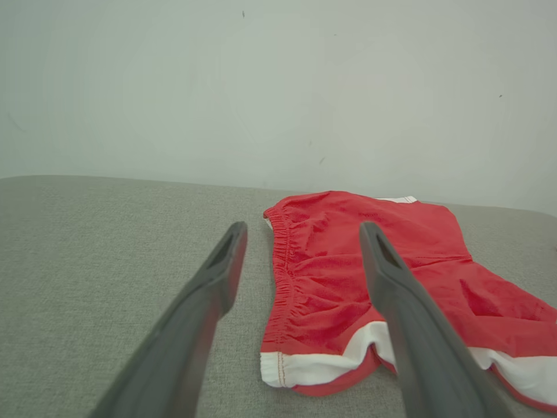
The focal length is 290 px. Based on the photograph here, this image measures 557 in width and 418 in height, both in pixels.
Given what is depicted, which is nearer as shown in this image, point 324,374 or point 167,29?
point 324,374

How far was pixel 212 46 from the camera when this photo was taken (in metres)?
0.48

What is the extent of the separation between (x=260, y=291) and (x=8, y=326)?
181 millimetres

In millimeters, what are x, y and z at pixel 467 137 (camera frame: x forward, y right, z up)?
(598, 427, 162)

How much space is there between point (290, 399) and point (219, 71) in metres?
0.50

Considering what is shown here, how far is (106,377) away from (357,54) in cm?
56.5

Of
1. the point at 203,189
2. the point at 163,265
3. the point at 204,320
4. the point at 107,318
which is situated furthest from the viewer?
the point at 203,189

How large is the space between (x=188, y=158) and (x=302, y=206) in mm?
330

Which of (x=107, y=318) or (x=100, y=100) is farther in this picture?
(x=100, y=100)

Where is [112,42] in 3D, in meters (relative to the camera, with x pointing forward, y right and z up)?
(0.466, -0.274, 0.276)

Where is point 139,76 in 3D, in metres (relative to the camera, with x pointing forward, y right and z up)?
(0.495, -0.241, 0.230)

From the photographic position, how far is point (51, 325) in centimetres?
21.0

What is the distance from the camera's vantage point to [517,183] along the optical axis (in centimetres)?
67.1

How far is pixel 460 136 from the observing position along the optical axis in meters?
0.59

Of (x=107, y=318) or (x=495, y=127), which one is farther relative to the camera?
(x=495, y=127)

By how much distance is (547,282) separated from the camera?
1.007 ft

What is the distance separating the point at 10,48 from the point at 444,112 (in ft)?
2.62

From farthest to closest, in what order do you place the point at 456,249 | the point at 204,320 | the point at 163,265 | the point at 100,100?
the point at 100,100, the point at 456,249, the point at 163,265, the point at 204,320

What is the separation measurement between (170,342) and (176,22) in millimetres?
538

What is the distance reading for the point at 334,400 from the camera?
185 mm

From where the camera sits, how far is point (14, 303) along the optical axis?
0.22m

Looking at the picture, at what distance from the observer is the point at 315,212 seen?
1.107 feet

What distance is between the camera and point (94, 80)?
19.41 inches
